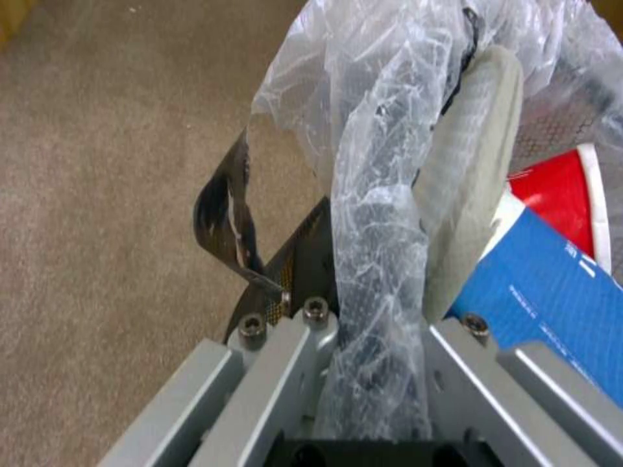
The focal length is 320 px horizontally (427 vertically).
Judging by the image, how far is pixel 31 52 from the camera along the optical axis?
0.57 m

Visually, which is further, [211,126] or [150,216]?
[211,126]

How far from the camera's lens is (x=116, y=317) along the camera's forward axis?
0.43 meters

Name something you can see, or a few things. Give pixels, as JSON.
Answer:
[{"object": "slipper", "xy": [474, 176]}, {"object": "blue cup", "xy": [551, 298]}]

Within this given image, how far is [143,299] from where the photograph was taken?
1.465ft

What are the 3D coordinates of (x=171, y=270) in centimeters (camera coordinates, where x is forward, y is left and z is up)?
(47.7, 21.1, -3.9)

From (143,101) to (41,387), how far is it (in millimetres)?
393

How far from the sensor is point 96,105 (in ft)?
1.84

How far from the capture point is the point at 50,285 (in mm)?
421

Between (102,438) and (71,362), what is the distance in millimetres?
85

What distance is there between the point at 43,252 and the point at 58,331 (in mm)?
95

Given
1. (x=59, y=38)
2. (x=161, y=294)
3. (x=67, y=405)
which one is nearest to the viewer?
(x=67, y=405)

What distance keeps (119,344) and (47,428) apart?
0.10 m

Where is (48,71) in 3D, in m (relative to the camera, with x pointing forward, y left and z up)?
(0.563, 0.473, 0.222)

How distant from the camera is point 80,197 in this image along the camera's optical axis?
48.3 centimetres

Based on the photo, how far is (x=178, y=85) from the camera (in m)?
0.63

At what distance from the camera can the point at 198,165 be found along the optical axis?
569 mm

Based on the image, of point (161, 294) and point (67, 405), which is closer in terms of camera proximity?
point (67, 405)
